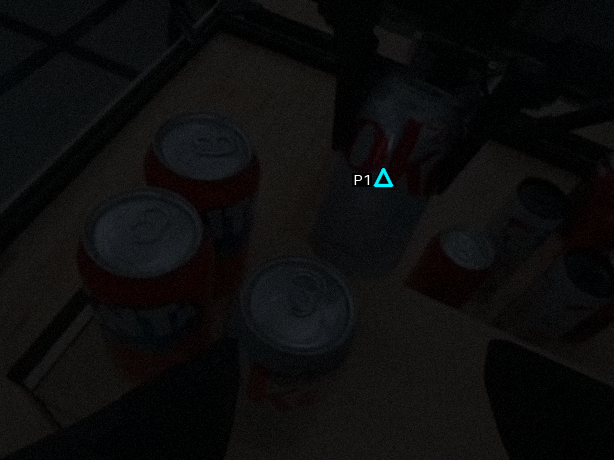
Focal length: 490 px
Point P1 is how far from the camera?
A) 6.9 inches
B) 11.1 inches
B
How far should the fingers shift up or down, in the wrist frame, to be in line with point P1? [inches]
0.5 inches up
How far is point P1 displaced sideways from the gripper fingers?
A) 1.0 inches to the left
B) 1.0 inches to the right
B
